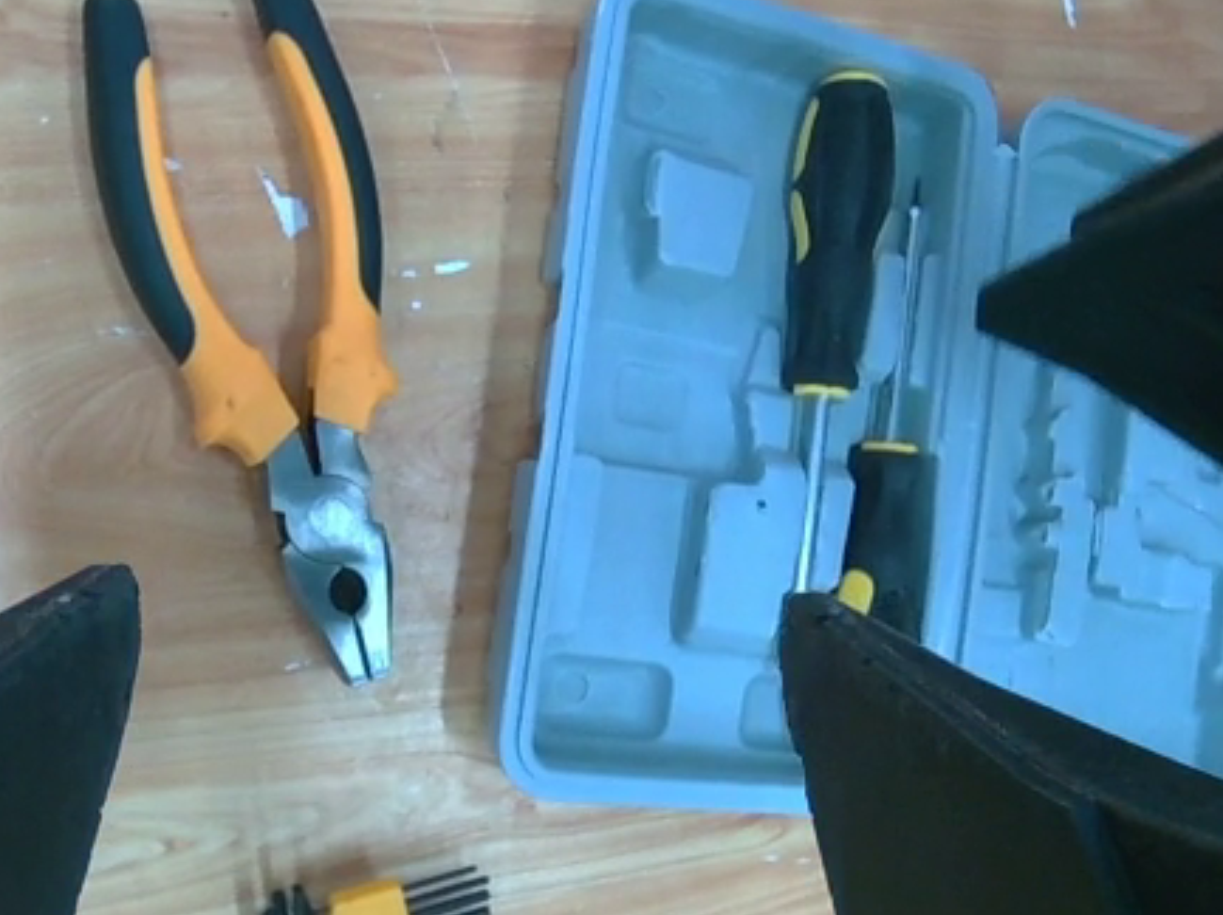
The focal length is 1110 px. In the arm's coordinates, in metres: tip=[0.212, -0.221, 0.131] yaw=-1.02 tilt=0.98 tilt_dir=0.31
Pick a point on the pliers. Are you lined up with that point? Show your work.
Pliers: pixel (334, 540)
Going straight down, the gripper lands at: (310, 580)
Offset right in the image: about 0.004 m
Offset up in the image: about 0.009 m
Image right, in the arm's axes = (cos(yaw), sin(yaw)) = (cos(-1.02), sin(-1.02)) = (0.523, -0.852)
Image up, in the arm's axes = (-sin(yaw), cos(yaw)) = (0.852, 0.523)
Move = offset right * image right + offset up * image up = 0.004 * (0.523, -0.852) + 0.009 * (0.852, 0.523) = (0.010, 0.001) m
Target = tip + move = (0.212, -0.221) + (0.010, 0.001) = (0.222, -0.220) m
Length of the move = sqrt(0.010^2 + 0.001^2) = 0.010 m
Lined up (within 0.02 m)? 0.010 < 0.02, so yes
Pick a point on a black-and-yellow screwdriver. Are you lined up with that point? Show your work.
Black-and-yellow screwdriver: pixel (843, 179)
Going straight down, the gripper lands at: (310, 580)
Offset right in the image: about 0.128 m
Offset up in the image: about 0.103 m
Image right, in the arm's axes = (cos(yaw), sin(yaw)) = (cos(-1.02), sin(-1.02)) = (0.523, -0.852)
Image up, in the arm's axes = (-sin(yaw), cos(yaw)) = (0.852, 0.523)
Move = offset right * image right + offset up * image up = 0.128 * (0.523, -0.852) + 0.103 * (0.852, 0.523) = (0.155, -0.055) m
Target = tip + move = (0.212, -0.221) + (0.155, -0.055) = (0.367, -0.276) m
Length of the move = sqrt(0.155^2 + (-0.055)^2) = 0.164 m
Lined up (within 0.02 m)? 0.164 >= 0.02, so no
